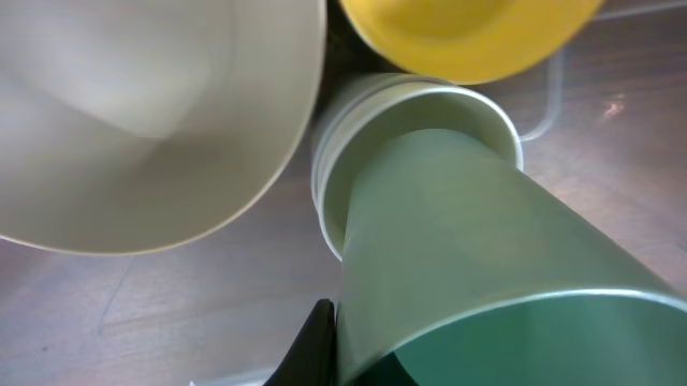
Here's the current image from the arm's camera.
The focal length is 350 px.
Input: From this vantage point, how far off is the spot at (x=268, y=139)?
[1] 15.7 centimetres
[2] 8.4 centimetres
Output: [1]
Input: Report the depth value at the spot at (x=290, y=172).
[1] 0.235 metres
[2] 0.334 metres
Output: [1]
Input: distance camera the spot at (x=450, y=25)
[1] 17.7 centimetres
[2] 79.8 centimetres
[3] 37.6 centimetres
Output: [1]
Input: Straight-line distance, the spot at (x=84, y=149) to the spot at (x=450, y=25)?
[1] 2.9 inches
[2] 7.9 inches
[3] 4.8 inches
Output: [2]
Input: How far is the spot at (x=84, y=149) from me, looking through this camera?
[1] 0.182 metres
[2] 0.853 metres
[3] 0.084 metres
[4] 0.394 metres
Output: [1]
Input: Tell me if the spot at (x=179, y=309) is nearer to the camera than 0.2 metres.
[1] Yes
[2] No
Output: [2]
